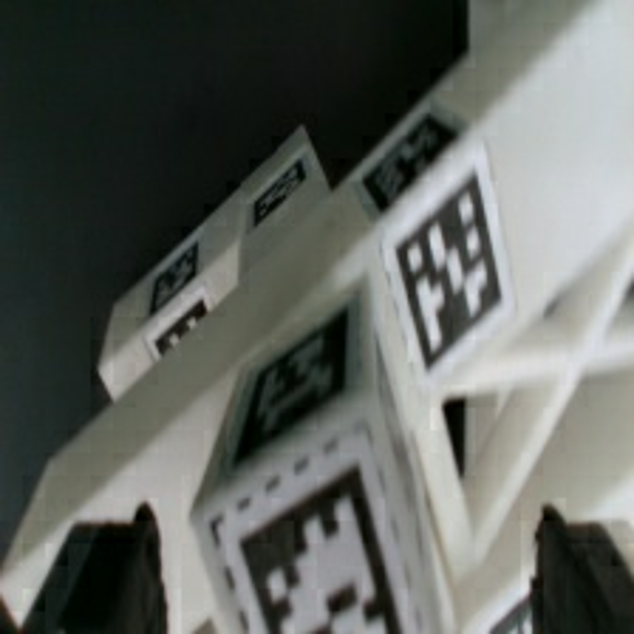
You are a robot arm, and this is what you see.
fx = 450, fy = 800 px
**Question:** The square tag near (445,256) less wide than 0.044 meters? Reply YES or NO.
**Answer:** YES

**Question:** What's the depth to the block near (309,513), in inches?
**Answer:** 2.6 inches

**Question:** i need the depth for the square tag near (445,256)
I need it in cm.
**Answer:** 10.2 centimeters

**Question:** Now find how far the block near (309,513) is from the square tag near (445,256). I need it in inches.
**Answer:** 2.1 inches

